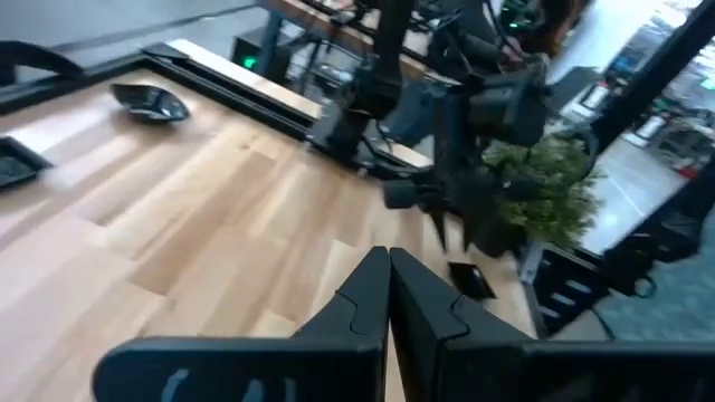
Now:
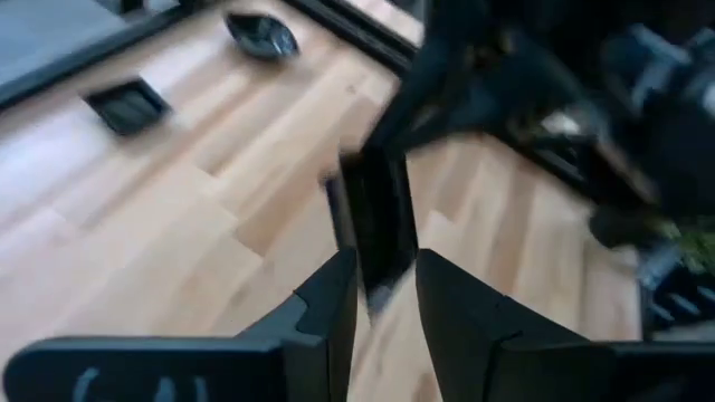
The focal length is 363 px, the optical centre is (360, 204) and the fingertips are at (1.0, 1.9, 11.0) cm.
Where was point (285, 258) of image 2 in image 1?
[188, 296]
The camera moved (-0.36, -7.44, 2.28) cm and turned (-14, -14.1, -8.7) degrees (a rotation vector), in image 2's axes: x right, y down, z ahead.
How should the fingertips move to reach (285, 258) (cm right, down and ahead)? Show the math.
Match in image 1: (188, 296)
Lens distortion: small
Without the rotation = (188, 296) rotated by (14, 14.1, 8.7) degrees = (286, 184)
Disparity in y = 184 − 258 = -74 px
Pixels from centre = 184 − 204 = -20 px
Depth = (focal length × move down − pixels from centre × move ahead) ÷ disparity = (363 × (-7.44) − (-20) × 2.28) ÷ (-74) = (-2700.72 − (-45.6)) ÷ (-74) = -2655.12 ÷ (-74) = 35.9 cm
Right of the camera = (x − centre x) × depth ÷ focal length = (285 − 360) × 35.9 ÷ 363 = -7.4 cm
Down from the camera = (y − centre y) × depth ÷ focal length = (258 − 204) × 35.9 ÷ 363 = 5.3 cm
From the fingertips = (right, down, depth) − fingertips = (-7.4, 5.3, 35.9) − (1.0, 1.9, 11.0) = (-8.4, 3.4, 24.9) cm
Between the fingers? no
